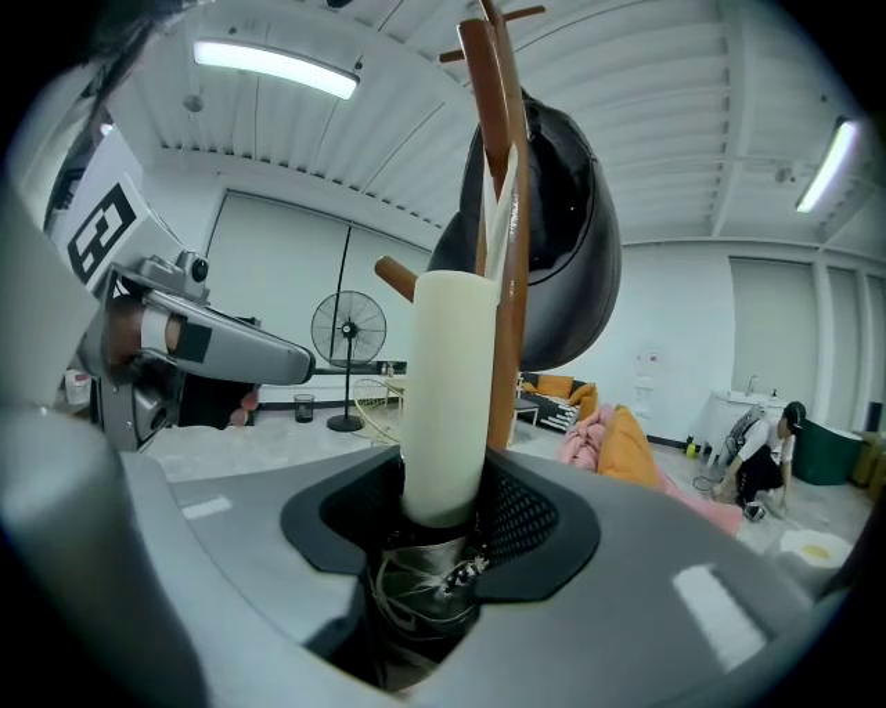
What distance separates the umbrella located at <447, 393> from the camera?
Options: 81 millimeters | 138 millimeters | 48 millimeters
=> 81 millimeters
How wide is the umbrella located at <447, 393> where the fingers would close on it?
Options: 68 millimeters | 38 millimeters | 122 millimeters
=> 38 millimeters
